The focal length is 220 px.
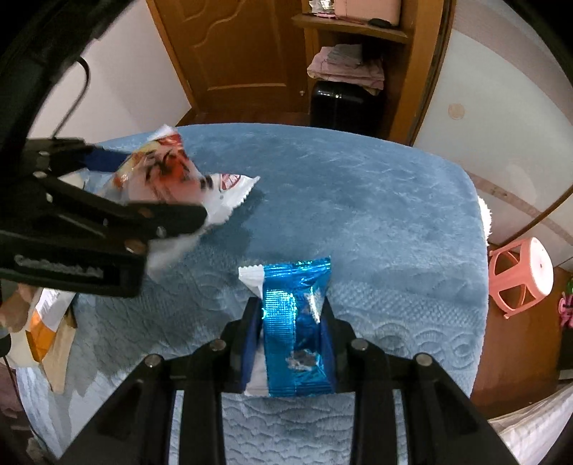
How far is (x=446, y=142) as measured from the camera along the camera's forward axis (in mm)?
445

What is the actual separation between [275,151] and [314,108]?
28.88 inches

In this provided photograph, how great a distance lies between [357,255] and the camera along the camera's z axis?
0.128 metres

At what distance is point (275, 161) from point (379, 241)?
0.098m

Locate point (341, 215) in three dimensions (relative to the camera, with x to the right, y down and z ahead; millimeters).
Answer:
(35, -20, 138)

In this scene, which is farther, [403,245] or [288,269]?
[403,245]

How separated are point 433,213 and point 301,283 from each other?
11.3cm

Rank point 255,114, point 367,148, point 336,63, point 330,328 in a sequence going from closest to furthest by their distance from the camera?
point 330,328
point 367,148
point 336,63
point 255,114

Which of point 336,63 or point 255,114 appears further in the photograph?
point 255,114

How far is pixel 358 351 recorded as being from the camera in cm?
7.0

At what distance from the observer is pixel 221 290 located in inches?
5.06

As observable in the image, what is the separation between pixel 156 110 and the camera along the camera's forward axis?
0.951 m

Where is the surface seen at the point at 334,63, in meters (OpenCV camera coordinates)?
(0.171, -0.661, 0.570)

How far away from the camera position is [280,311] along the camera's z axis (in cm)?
9.5

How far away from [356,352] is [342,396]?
0.053 metres

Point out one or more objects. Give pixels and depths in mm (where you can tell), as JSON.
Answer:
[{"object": "cloth", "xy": [358, 197], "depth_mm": 142}, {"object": "pink plastic stool", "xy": [523, 275]}, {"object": "black suitcase", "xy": [340, 104], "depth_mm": 647}, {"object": "wooden door", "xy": [229, 47]}, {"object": "shiny blue foil snack packet", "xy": [294, 322], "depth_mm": 93}]

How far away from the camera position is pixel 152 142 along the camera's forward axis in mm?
106

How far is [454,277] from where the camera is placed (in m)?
0.114
